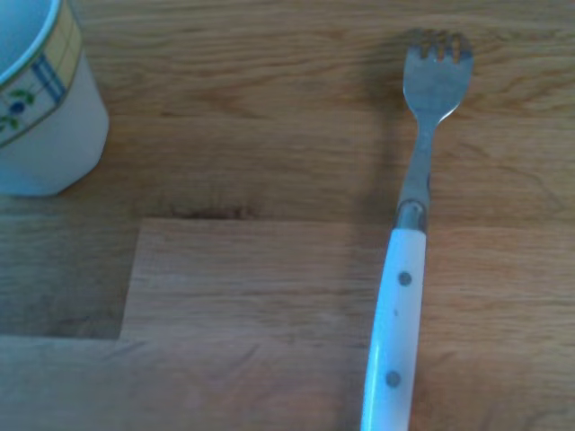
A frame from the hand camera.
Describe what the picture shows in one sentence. A fork with a white riveted handle lies on a wooden surface, with part of a white cup with a patterned band at the upper left.
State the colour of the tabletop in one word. Brown
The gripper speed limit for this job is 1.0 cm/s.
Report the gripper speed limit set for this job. 1.0 cm/s
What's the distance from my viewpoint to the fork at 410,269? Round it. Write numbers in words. Twenty centimetres
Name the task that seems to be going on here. Possibly picking up a fork
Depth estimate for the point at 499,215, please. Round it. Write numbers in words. Twenty-two centimetres
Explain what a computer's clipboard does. It temporarily holds copied or cut data so that it can be pasted elsewhere.
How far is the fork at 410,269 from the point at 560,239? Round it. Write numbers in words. Seven centimetres
